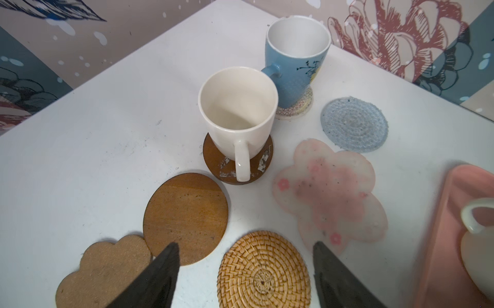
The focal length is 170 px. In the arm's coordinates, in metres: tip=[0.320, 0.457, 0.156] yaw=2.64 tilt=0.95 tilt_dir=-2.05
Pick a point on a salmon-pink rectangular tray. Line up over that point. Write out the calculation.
Salmon-pink rectangular tray: at (448, 289)
Where the gripper would land: (248, 249)
Error right in the image ≈ 0.232 m
Error up in the image ≈ -0.040 m
Image right, in the arm's axes = (cos(yaw), sin(yaw)) = (cos(2.64), sin(2.64)) = (-0.877, 0.481)
Image up, in the arm's axes = (-sin(yaw), cos(yaw)) = (-0.481, -0.877)
Move = error right · image right + error up · image up = 0.232 · (-0.877, 0.481) + (-0.040) · (-0.481, -0.877) = (-0.184, 0.147) m
Target = tip + move = (0.320, 0.457) + (-0.184, 0.147) = (0.136, 0.604) m
Distance to move = √((-0.184)² + 0.147²) = 0.236 m
Already lined up (within 0.02 m)? 0.236 ≥ 0.02, so no
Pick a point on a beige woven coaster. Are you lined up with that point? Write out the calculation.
Beige woven coaster: at (263, 275)
Where the gripper would land: (248, 249)
Error right in the image ≈ 0.018 m
Error up in the image ≈ -0.026 m
Image right, in the arm's axes = (cos(yaw), sin(yaw)) = (cos(2.64), sin(2.64)) = (-0.877, 0.481)
Image up, in the arm's axes = (-sin(yaw), cos(yaw)) = (-0.481, -0.877)
Move = error right · image right + error up · image up = 0.018 · (-0.877, 0.481) + (-0.026) · (-0.481, -0.877) = (-0.003, 0.031) m
Target = tip + move = (0.320, 0.457) + (-0.003, 0.031) = (0.317, 0.488) m
Distance to move = √((-0.003)² + 0.031²) = 0.031 m
Lined up (within 0.02 m)? 0.031 ≥ 0.02, so no
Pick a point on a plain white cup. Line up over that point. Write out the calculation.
Plain white cup: at (239, 93)
Where the gripper would land: (248, 249)
Error right in the image ≈ -0.009 m
Error up in the image ≈ 0.162 m
Image right, in the arm's axes = (cos(yaw), sin(yaw)) = (cos(2.64), sin(2.64)) = (-0.877, 0.481)
Image up, in the arm's axes = (-sin(yaw), cos(yaw)) = (-0.481, -0.877)
Move = error right · image right + error up · image up = -0.009 · (-0.877, 0.481) + 0.162 · (-0.481, -0.877) = (-0.070, -0.146) m
Target = tip + move = (0.320, 0.457) + (-0.070, -0.146) = (0.250, 0.311) m
Distance to move = √((-0.070)² + (-0.146)²) = 0.162 m
Already lined up (within 0.02 m)? 0.162 ≥ 0.02, so no
